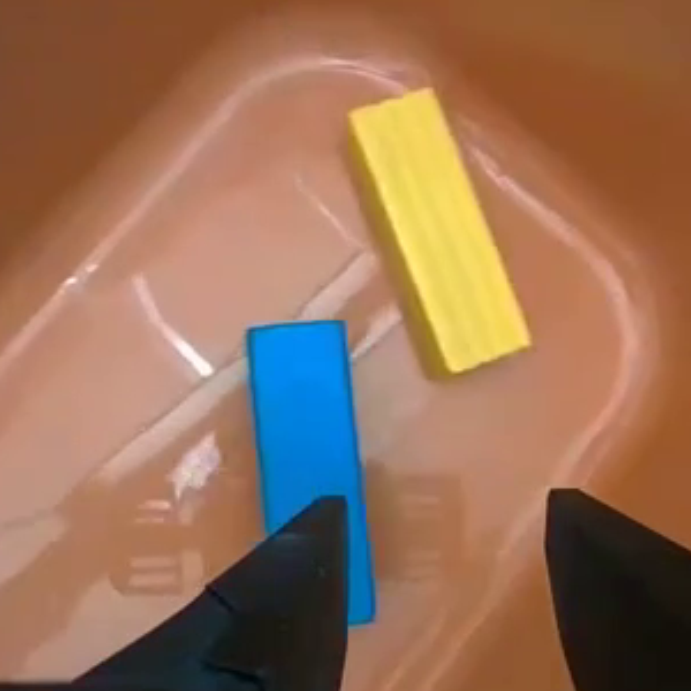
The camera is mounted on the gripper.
[request] If a vertical line is drawn on the image halfway between the blue block at pixel (298, 348) and the yellow bar, is the blue block at pixel (298, 348) to its right or left?
[reply] left
[request] If a vertical line is drawn on the image halfway between the yellow bar and the blue block at pixel (298, 348), is the blue block at pixel (298, 348) to its left or right?
[reply] left
